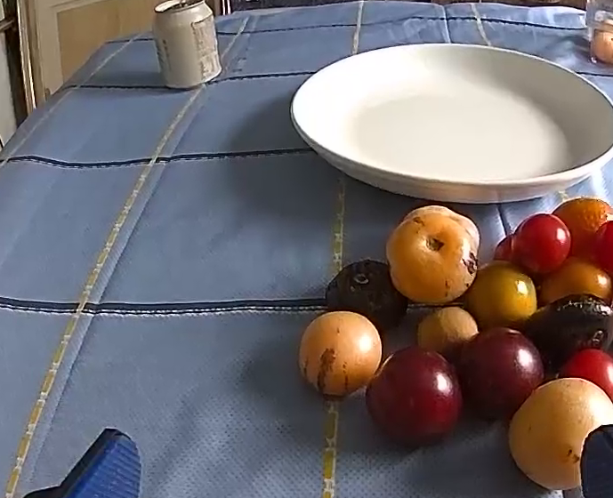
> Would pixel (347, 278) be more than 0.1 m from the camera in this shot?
yes
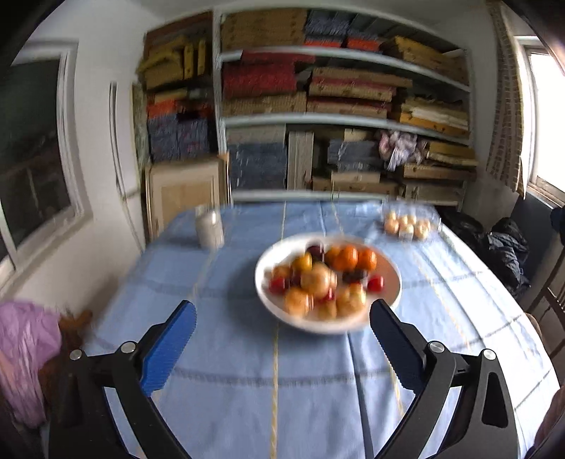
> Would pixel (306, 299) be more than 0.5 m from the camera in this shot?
no
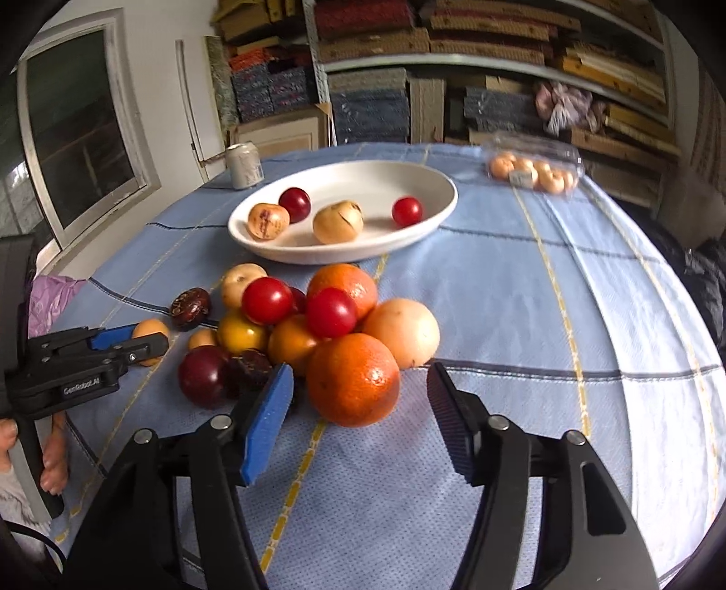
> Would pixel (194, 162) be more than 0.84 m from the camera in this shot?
yes
